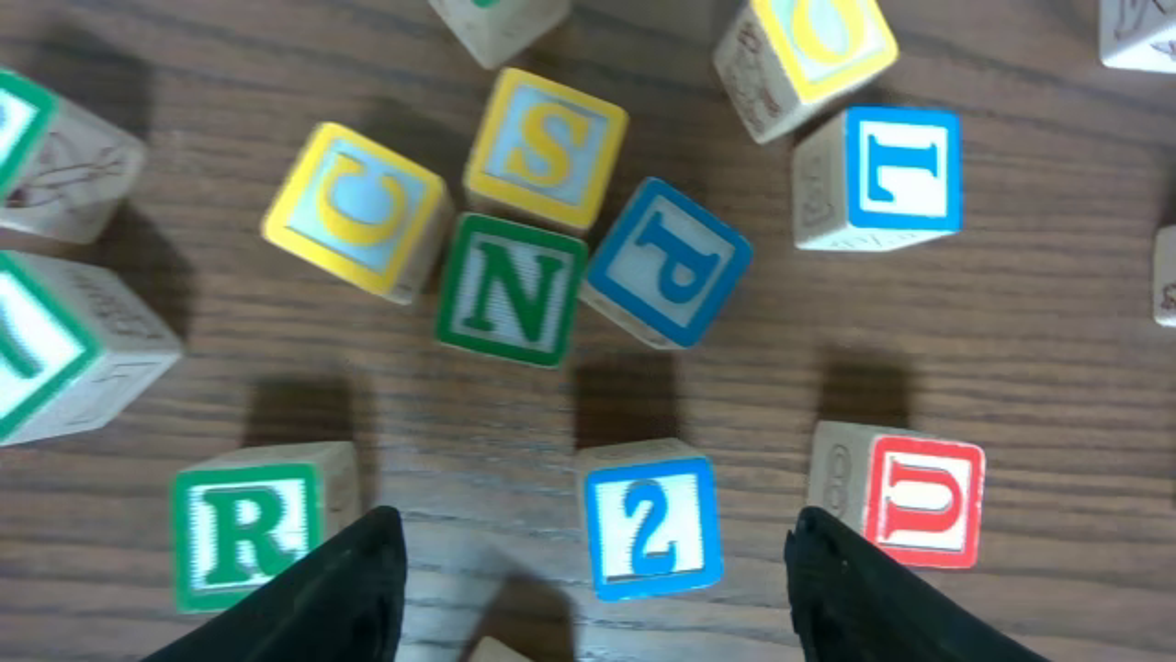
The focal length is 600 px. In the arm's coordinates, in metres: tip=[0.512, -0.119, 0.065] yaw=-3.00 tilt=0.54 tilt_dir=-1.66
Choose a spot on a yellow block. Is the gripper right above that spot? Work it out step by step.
Yellow block: pixel (541, 164)
Spot straight below the gripper: (554, 472)
Offset right in the picture ≈ -0.007 m
Offset up in the picture ≈ 0.074 m
Picture right, in the arm's axes = (cos(yaw), sin(yaw)) = (cos(-3.00), sin(-3.00)) = (-0.990, -0.141)
Picture up, in the arm's axes = (-sin(yaw), cos(yaw)) = (0.141, -0.990)
Move = offset right × picture right + offset up × picture up = -0.007 × (-0.990, -0.141) + 0.074 × (0.141, -0.990) = (0.017, -0.072) m
Target = tip + move = (0.512, -0.119) + (0.017, -0.072) = (0.529, -0.191) m
Length of the move = √(0.017² + (-0.072)²) = 0.074 m
Lined up (within 0.02 m)? 0.074 ≥ 0.02, so no
